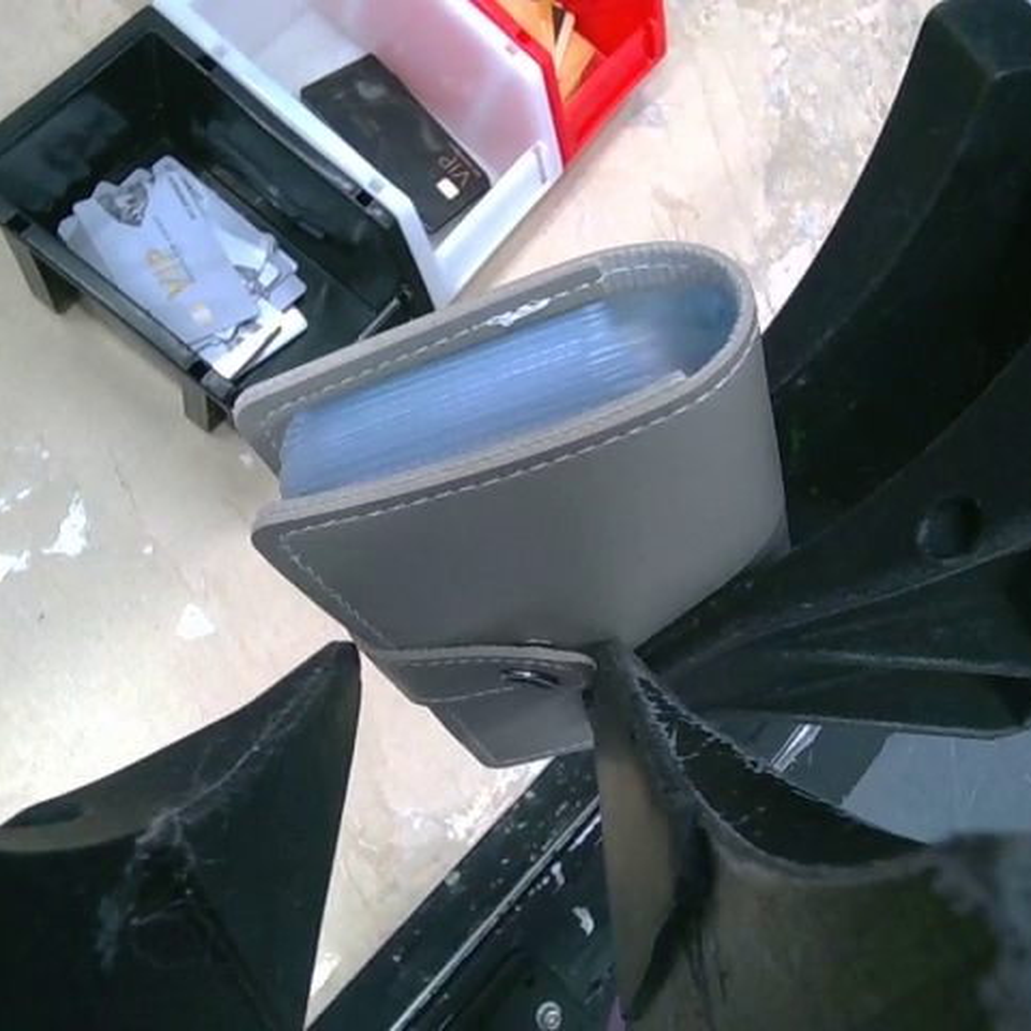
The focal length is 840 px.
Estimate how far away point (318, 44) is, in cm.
46.9
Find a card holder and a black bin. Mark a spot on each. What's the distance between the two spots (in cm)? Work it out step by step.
Card holder: pixel (535, 471), depth ≈ 10.1 cm
Black bin: pixel (149, 97), depth ≈ 39.9 cm
Difference across the image ≈ 27.0 cm
Depth difference = 39.9 - 10.1 = 29.8 cm
Total distance = √(difference across the image² + depth difference²) = √(27.0² + 29.8²) = 40.2 cm
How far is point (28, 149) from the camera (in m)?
0.350
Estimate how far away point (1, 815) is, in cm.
36.5
